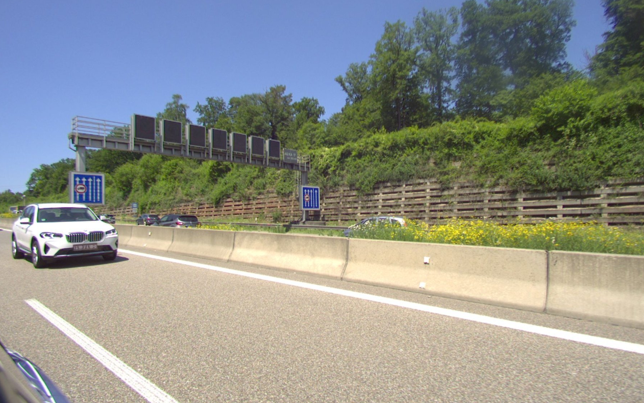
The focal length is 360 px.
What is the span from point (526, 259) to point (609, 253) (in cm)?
95

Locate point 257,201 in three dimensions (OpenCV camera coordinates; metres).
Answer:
(-8.23, -0.01, 46.22)

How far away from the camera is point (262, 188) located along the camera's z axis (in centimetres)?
4586

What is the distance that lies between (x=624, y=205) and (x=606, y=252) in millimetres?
23160

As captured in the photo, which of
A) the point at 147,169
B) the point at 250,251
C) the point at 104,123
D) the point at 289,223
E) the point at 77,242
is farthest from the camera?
the point at 147,169

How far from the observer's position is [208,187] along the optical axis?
55399 millimetres

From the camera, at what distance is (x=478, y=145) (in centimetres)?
2905

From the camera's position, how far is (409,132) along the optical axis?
33200 millimetres

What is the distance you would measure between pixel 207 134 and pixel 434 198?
19.1 m

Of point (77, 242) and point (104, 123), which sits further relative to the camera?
point (104, 123)

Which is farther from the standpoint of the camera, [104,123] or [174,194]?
[174,194]

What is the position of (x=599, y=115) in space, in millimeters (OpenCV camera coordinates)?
(18527, -5550, 23759)

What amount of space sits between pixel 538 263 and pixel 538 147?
25.0 meters

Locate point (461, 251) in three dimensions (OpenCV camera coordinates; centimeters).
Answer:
(224, 77, 573)

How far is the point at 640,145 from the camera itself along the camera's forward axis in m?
22.0

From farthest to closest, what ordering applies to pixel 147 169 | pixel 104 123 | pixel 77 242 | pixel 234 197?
pixel 147 169
pixel 234 197
pixel 104 123
pixel 77 242

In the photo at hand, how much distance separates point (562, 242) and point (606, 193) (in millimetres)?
22669

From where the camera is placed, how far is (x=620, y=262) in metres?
4.44

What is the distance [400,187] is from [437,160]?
3.97 m

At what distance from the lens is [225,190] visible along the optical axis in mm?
50925

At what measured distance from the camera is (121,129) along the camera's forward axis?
23.6 m

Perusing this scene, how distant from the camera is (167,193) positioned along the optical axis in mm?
64353

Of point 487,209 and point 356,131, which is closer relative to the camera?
point 487,209
